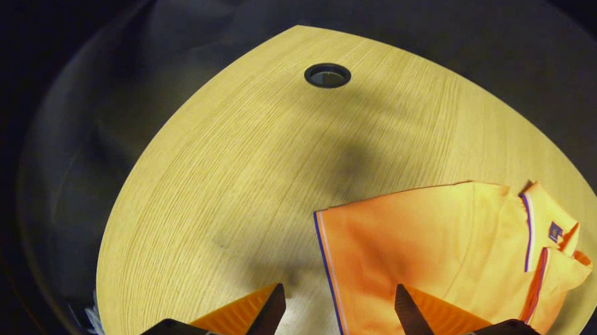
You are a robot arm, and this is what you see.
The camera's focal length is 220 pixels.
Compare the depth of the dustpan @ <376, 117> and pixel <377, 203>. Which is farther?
Not visible
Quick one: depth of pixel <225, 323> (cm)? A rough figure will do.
~8 cm
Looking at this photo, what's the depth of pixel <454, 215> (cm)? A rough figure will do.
~16 cm
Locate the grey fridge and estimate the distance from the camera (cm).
Not visible
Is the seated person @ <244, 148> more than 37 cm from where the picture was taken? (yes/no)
No seated person visible
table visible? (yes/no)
Yes
